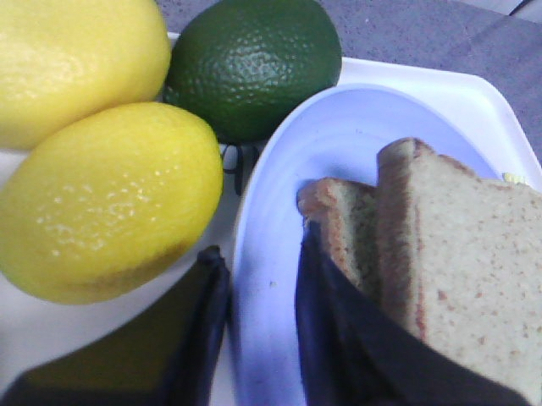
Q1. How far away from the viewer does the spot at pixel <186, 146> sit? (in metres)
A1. About 0.143 metres

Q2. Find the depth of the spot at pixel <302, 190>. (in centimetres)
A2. About 18.8 centimetres

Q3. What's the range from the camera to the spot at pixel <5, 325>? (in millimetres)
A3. About 143 millimetres

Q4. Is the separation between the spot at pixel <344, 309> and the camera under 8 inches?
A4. Yes

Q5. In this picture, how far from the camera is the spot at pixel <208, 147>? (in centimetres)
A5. About 15.1 centimetres

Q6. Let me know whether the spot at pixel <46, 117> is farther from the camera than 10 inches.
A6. No

